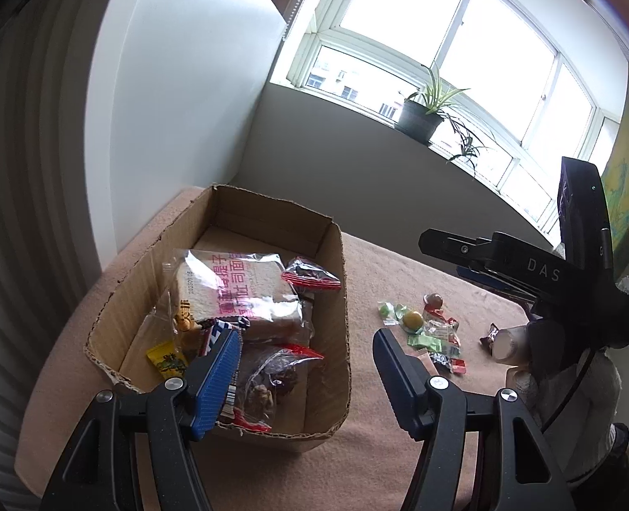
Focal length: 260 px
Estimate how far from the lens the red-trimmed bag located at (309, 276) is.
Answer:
23.5 cm.
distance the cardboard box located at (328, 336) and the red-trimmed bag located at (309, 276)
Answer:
5.7 cm.
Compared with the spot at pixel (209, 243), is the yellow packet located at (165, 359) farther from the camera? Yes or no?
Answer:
No.
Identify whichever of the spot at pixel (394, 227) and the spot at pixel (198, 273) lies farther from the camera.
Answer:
The spot at pixel (394, 227).
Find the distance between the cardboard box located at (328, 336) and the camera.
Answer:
21.1 cm.
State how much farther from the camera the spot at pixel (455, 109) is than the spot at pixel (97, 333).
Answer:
112.6 cm.
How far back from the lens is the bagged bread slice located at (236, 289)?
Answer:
20.7 cm.
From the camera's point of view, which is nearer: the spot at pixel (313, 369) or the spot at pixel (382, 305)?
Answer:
The spot at pixel (313, 369).
